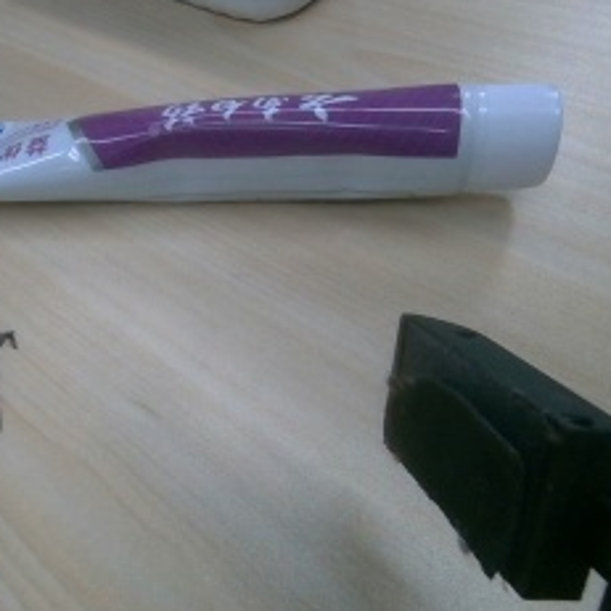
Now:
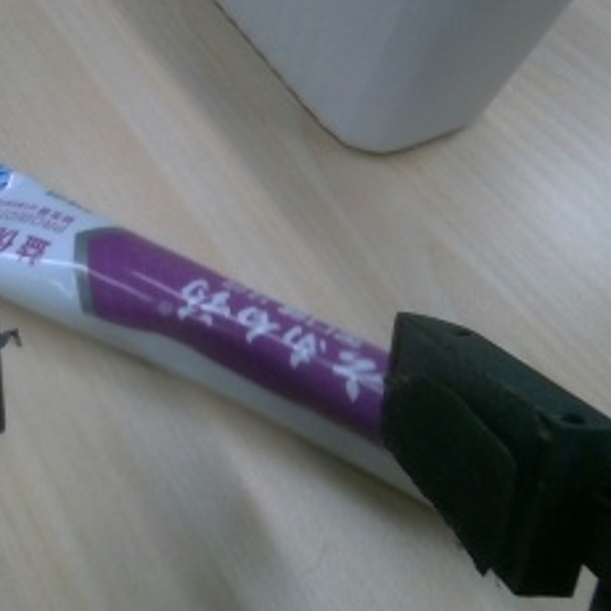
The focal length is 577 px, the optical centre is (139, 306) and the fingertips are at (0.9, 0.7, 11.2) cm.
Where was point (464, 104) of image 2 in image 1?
out of view
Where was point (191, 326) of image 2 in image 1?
[181, 133]
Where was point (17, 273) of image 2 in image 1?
[32, 168]
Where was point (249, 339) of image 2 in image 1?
[228, 118]
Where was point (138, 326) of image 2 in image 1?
[142, 160]
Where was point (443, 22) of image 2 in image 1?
out of view
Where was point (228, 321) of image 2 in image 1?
[206, 114]
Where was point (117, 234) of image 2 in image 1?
[99, 114]
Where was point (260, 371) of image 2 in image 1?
[247, 142]
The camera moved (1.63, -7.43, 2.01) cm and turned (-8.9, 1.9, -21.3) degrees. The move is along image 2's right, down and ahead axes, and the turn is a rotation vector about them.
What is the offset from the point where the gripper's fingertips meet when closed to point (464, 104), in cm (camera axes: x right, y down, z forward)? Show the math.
In image 1: out of view, so can't triangulate
Depth by eye ≈ 19.6 cm
Right of the camera ≈ 11.2 cm
Down from the camera ≈ -6.9 cm
From the fingertips = (right, down, depth) - fingertips = (11.2, -6.9, 19.6) - (0.9, 0.7, 11.2) = (10.3, -7.6, 8.4) cm
If I closed now, would that point be between the fingertips? no
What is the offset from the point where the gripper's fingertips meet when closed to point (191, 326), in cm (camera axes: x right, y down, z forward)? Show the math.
In image 1: (181, 133)
Lens distortion: small
Corrected for the turn = (181, 133) rotated by (8.9, -1.9, 21.3) degrees = (244, 58)
Disparity in y = 58 - 326 = -268 px
Pixels from centre = 58 - 306 = -248 px
Depth = (focal length × move down - pixels from centre × move ahead) / disparity = (577 × (-7.43) - (-248) × 2.01) / (-268) = (-4287.11 - (-498.48)) / (-268) = -3788.63 / (-268) = 14.1 cm
Right of the camera = (x - centre x) × depth / focal length = (191 - 139) × 14.1 / 577 = 1.3 cm
Down from the camera = (y - centre y) × depth / focal length = (326 - 306) × 14.1 / 577 = 0.5 cm
From the fingertips = (right, down, depth) - fingertips = (1.3, 0.5, 14.1) - (0.9, 0.7, 11.2) = (0.4, -0.2, 2.9) cm
If I closed now, would that point be between the fingertips? no
